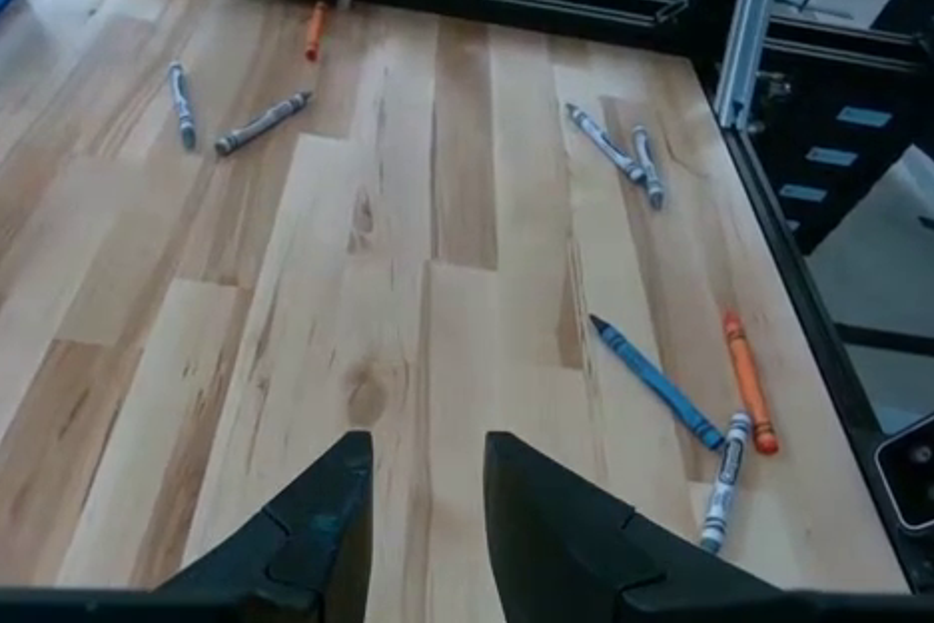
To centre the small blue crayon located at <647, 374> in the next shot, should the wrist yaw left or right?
right
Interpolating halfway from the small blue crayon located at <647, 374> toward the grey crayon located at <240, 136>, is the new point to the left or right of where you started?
left
